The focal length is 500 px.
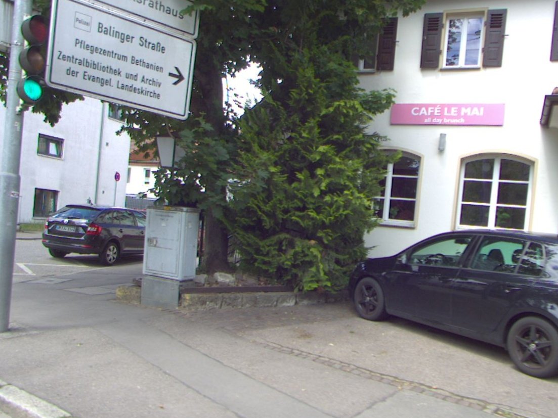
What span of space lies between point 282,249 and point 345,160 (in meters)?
1.72

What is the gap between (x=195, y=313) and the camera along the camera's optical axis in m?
6.73

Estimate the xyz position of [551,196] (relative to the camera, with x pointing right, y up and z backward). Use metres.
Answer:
(5.05, 0.22, -8.91)

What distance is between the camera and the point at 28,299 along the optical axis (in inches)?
295

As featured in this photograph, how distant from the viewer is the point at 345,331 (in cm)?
647

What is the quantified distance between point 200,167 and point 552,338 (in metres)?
4.96

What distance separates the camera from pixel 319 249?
7624 mm

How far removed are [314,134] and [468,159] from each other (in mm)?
4133

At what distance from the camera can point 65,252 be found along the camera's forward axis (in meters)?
13.0

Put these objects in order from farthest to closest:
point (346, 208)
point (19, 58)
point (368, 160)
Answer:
point (368, 160) > point (346, 208) > point (19, 58)

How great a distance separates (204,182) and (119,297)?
2.16 metres

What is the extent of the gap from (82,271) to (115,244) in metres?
1.66

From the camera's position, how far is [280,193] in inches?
299

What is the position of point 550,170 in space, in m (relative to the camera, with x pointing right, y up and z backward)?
(5.04, 0.69, -8.96)

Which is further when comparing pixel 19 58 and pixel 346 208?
pixel 346 208

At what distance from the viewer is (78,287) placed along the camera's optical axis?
355 inches

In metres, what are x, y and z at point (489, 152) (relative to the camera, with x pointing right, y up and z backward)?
(4.06, 1.05, -9.44)

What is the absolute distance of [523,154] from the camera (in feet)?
30.1

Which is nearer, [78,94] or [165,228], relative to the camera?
[78,94]

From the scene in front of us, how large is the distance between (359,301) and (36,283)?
5.96 metres

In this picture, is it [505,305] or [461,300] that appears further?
[461,300]

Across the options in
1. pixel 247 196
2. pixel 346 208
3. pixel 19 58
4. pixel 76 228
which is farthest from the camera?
pixel 76 228

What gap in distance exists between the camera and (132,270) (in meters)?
12.3
